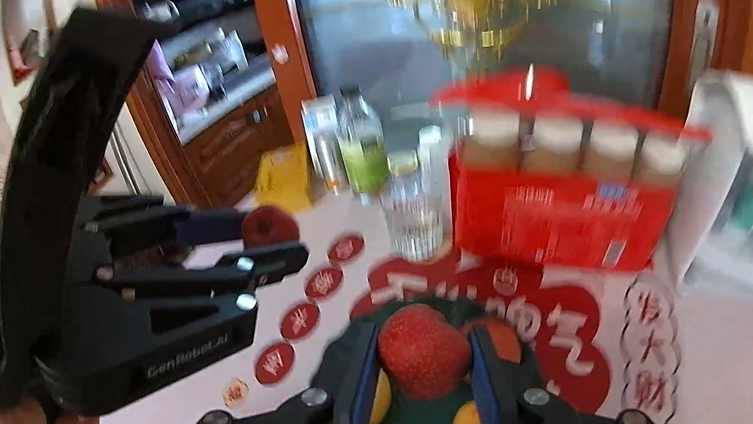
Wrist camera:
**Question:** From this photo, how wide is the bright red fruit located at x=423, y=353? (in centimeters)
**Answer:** Probably around 3.1 centimeters.

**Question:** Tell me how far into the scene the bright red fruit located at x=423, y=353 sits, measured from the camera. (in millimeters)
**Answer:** 98 millimeters.

